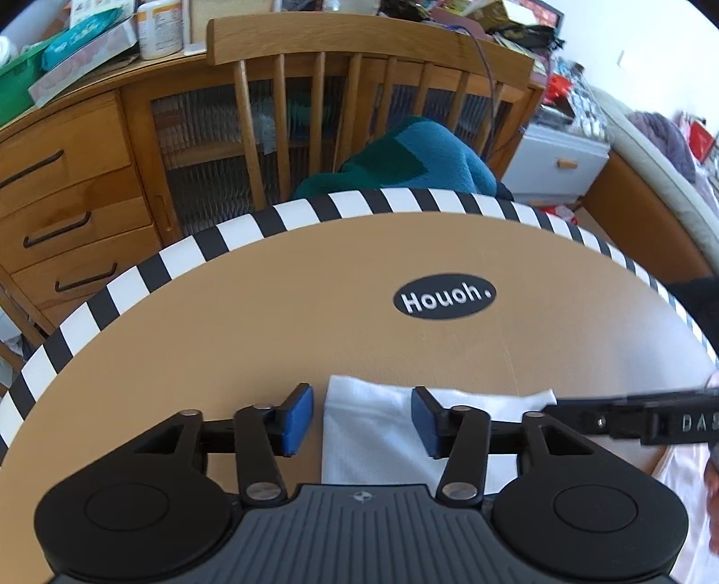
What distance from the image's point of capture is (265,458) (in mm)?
71

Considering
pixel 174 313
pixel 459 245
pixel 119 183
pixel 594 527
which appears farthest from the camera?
pixel 119 183

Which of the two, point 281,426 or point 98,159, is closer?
point 281,426

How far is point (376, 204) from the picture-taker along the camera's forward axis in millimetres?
271

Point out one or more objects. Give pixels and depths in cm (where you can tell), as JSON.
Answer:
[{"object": "white garment", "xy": [372, 431], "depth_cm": 15.9}, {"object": "round tan table", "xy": [270, 314], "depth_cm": 19.9}, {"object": "wooden sideboard", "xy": [80, 188]}, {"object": "spindle-back chair", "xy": [359, 49], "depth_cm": 36.0}]

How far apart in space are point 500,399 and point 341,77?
487mm

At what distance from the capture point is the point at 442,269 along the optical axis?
0.242m

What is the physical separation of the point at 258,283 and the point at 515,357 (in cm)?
17.9

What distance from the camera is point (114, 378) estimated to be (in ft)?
0.515

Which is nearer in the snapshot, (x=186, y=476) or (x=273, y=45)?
(x=186, y=476)

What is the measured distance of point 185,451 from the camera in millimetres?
70

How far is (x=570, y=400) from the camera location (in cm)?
16.3

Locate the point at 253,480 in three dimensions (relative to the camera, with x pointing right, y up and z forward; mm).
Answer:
(-23, -36, 62)

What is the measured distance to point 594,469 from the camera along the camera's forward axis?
57mm

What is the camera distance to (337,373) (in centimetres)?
18.6

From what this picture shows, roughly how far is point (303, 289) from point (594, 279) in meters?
0.277

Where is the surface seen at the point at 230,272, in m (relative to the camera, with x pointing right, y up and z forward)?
(-0.087, 0.026, 0.210)

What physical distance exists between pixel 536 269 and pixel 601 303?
7.9 cm
